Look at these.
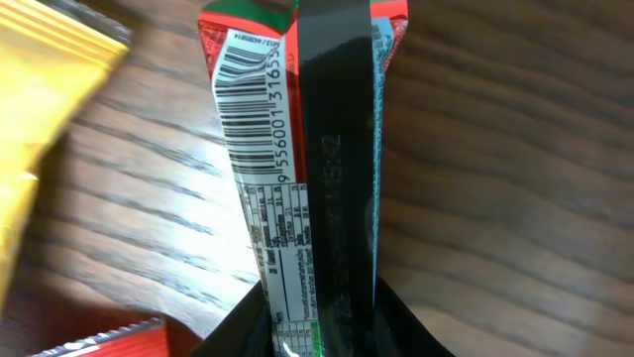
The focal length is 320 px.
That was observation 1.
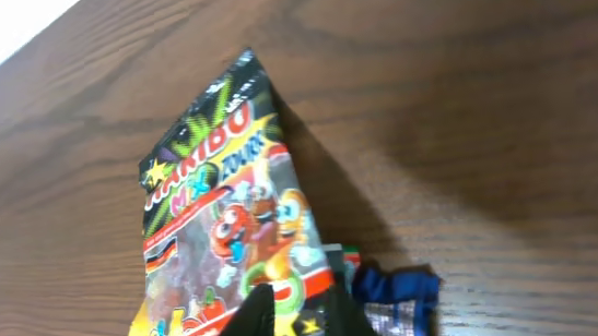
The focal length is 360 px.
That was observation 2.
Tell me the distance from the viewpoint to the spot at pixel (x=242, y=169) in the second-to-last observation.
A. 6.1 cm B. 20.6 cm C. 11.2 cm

A

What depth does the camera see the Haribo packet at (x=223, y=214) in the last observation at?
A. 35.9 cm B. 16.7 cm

B

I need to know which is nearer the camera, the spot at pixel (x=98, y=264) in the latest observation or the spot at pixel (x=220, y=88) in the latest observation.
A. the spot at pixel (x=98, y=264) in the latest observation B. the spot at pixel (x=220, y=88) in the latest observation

B

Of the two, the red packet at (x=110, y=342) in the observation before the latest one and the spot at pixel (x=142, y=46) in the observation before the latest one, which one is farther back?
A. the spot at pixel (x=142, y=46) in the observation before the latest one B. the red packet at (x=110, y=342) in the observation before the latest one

B

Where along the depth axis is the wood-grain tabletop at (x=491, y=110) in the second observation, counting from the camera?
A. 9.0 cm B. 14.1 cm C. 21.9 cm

B

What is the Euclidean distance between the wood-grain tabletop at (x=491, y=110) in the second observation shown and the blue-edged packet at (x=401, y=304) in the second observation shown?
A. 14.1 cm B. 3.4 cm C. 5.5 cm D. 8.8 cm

D

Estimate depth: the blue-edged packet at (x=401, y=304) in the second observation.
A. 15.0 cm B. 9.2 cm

A

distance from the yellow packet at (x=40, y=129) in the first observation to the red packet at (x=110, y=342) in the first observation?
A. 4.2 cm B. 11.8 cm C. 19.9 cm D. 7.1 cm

D

